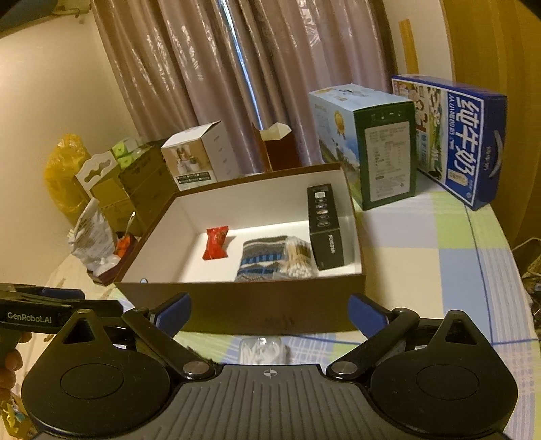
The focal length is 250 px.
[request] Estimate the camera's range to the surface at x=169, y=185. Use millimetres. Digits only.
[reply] 1431
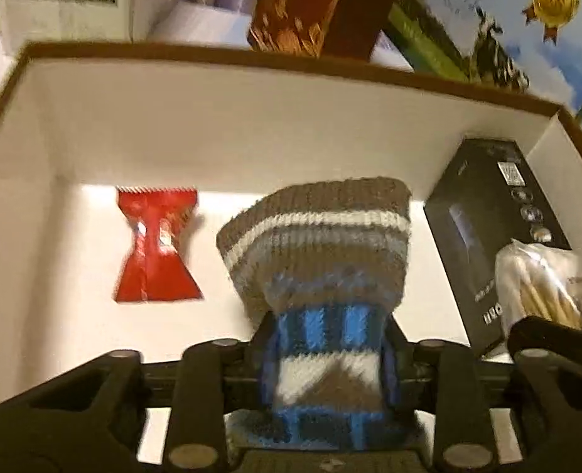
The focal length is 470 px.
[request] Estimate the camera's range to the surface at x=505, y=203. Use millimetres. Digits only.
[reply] 261
